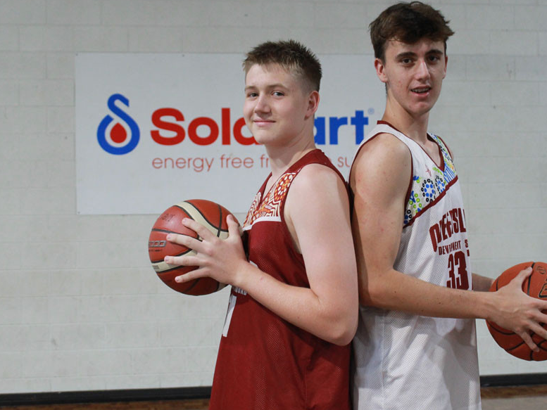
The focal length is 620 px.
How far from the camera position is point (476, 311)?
4.51ft

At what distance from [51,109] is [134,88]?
57cm

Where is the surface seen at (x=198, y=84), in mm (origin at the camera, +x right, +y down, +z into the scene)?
(-517, -839, 4288)

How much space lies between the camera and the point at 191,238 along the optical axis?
1375 millimetres

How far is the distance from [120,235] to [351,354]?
305 centimetres

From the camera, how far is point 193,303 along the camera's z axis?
4.31 m

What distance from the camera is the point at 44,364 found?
4.20m

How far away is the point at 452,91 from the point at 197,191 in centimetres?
198

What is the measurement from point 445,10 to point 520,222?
5.38ft

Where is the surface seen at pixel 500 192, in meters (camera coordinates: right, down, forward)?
(1.67, -0.09, 4.53)

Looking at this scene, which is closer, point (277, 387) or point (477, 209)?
point (277, 387)

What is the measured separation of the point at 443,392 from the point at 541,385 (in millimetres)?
3531

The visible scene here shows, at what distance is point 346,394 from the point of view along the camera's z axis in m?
1.38

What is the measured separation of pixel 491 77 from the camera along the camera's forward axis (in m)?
4.51

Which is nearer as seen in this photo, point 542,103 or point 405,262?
point 405,262

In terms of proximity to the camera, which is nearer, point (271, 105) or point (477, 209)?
point (271, 105)

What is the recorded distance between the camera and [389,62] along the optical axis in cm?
148

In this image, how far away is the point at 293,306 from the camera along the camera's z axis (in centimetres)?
127

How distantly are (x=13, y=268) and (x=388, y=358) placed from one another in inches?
135

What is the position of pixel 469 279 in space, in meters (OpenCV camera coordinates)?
(0.49, 0.19, 1.54)

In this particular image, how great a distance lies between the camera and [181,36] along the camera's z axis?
14.0 feet
